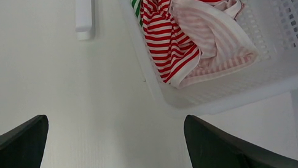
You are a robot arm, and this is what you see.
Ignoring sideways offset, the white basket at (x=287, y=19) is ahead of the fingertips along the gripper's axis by 23.9 cm.
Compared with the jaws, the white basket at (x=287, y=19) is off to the right.
